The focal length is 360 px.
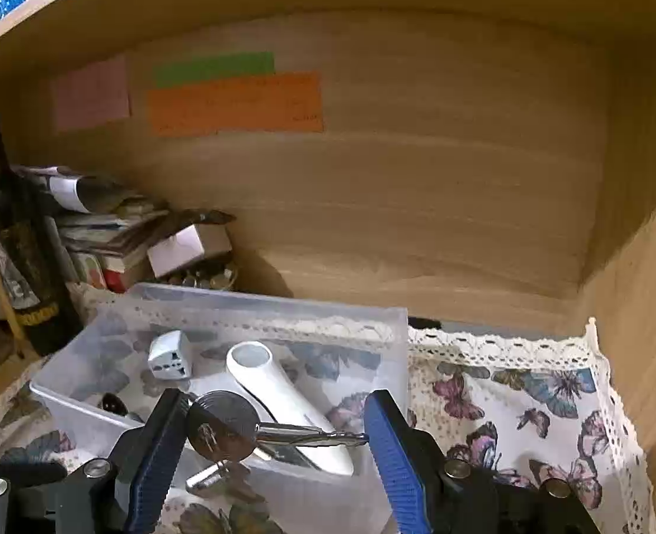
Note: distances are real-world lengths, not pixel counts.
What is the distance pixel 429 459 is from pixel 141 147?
1.492ft

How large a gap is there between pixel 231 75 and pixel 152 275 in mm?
245

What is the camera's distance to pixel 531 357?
324 millimetres

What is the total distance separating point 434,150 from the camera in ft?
1.138

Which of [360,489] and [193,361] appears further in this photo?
[193,361]

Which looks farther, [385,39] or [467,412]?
[385,39]

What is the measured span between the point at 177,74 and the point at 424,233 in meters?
0.329

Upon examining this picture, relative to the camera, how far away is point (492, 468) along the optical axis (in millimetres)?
226

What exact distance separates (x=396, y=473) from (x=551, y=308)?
0.402m

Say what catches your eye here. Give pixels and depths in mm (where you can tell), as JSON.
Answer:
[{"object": "white travel adapter", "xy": [168, 363], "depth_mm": 292}, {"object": "butterfly cloth", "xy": [508, 425], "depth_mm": 260}, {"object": "clear plastic bin", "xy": [393, 330]}]

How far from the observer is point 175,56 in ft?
1.115

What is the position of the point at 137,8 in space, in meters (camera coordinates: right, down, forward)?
(-0.138, -0.213, 0.206)

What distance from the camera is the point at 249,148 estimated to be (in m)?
0.381

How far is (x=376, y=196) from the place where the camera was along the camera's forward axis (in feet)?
1.247

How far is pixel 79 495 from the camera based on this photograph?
0.052 m

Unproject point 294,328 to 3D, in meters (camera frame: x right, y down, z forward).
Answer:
(-0.034, 0.063, 0.373)

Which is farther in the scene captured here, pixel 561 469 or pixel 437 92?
pixel 437 92

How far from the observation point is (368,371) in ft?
1.074
